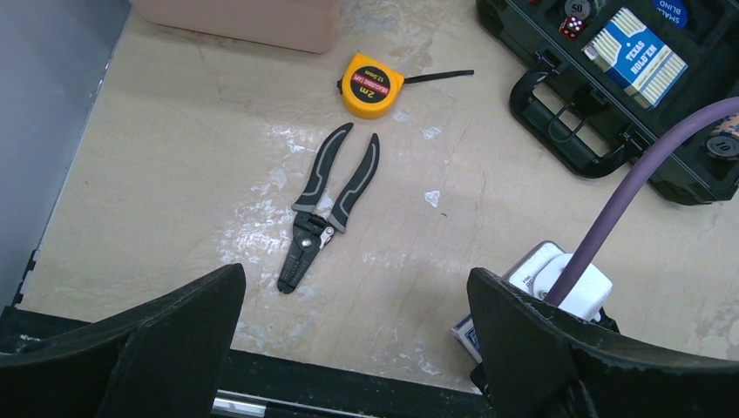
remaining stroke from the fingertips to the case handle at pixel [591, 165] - 8.6 inches
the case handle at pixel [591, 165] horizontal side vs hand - right
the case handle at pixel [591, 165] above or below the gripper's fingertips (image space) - above
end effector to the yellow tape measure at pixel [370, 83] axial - 10.4 inches
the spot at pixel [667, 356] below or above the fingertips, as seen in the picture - below
